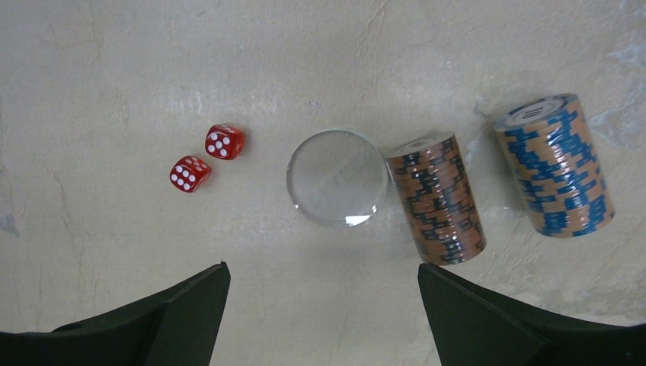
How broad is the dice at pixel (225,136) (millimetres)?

22 mm

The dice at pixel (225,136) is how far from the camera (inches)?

7.7 in

